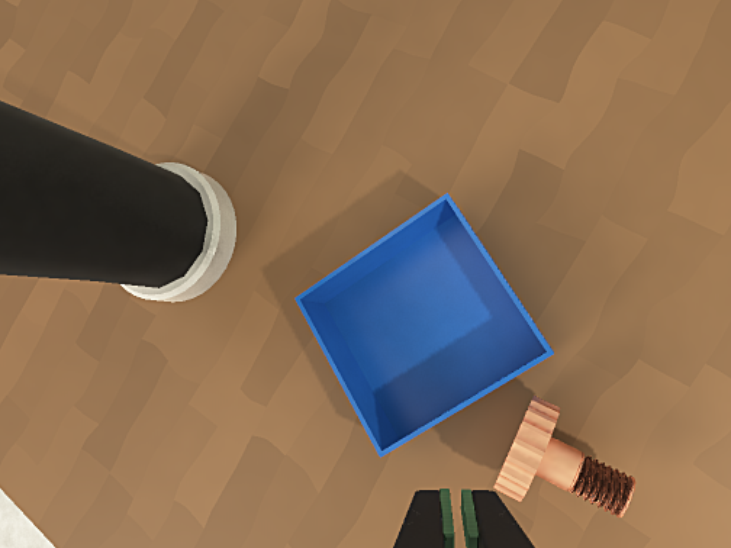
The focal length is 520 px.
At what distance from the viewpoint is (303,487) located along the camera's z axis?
12.07 inches

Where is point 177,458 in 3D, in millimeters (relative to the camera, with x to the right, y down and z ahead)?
(-119, 118, 339)

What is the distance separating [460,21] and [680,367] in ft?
0.75

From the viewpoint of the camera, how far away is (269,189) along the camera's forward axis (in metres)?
0.34

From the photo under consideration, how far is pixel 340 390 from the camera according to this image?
30.6 cm

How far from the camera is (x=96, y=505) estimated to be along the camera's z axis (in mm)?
356

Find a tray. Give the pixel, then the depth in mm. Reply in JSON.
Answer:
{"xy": [421, 325], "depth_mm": 291}

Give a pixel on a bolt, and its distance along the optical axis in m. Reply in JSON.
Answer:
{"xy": [560, 464], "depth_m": 0.229}

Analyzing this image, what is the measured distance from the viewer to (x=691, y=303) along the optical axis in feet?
0.81

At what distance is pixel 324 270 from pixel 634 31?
0.22 meters

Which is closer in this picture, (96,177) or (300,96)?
(96,177)

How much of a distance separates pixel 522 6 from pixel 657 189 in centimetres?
13.1

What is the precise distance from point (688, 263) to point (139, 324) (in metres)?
0.34

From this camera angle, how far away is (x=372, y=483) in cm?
29.3

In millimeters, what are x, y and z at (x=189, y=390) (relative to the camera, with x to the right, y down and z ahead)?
(-113, 75, 342)

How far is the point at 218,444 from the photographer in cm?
33.0

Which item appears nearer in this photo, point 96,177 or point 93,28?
point 96,177

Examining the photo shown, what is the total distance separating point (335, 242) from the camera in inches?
12.55
